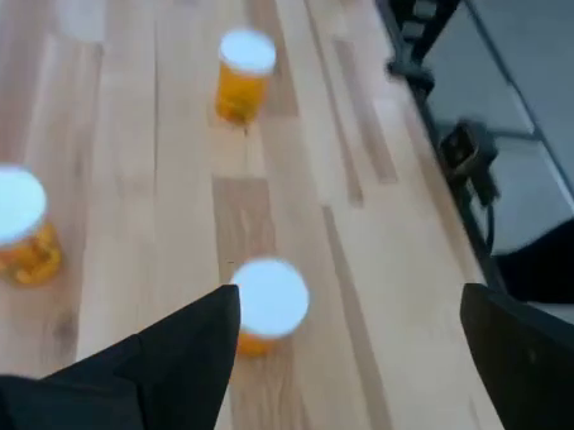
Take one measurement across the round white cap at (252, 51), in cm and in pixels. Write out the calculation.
Actual span ≈ 4.5 cm
Endpoints: (220, 45), (276, 57)
Span in the image = √((276 − 220)² + (57 − 45)²) = 57 px
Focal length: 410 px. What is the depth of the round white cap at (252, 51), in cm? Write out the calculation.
Distance = focal length × actual span / span in the image = 410 × 4.5 / 57 = 32.4 cm
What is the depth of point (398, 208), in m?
0.38
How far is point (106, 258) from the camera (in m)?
0.28
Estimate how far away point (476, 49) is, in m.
2.27
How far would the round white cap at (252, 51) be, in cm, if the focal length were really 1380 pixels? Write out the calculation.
Distance = focal length × actual span / span in the image = 1380 × 4.5 / 57 = 108.9 cm
